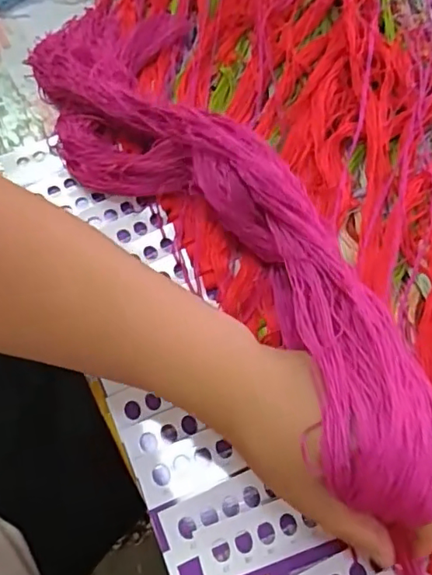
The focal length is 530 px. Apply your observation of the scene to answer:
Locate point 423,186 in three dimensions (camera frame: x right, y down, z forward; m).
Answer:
(0.150, -0.073, 0.376)

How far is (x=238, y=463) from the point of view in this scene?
322 millimetres

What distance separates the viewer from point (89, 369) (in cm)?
29.4

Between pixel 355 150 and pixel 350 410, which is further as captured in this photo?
pixel 355 150

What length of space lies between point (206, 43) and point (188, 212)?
0.519ft

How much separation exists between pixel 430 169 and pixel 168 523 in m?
0.300

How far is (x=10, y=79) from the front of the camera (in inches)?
19.37

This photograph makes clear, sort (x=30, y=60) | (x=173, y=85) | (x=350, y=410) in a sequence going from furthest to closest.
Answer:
(x=30, y=60)
(x=173, y=85)
(x=350, y=410)

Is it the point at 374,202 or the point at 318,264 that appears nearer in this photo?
the point at 318,264

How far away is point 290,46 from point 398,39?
0.312 feet

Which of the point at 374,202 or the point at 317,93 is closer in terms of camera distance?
the point at 374,202

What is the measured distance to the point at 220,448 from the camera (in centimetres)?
32.7

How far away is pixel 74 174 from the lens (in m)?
0.420

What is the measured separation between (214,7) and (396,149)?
8.16 inches

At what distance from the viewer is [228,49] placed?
0.448 m

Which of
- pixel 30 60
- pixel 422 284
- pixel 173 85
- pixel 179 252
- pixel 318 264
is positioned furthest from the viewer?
pixel 30 60

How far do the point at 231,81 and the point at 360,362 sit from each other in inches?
11.15

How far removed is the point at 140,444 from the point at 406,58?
0.361m

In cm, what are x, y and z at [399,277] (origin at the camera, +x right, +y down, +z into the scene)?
(12.6, -0.7, 35.6)

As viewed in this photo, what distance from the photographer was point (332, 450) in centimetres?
23.7

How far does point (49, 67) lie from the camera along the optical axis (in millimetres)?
473

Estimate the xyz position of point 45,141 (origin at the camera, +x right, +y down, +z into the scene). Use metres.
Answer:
(-0.137, -0.118, 0.451)

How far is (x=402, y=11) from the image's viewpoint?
18.36 inches
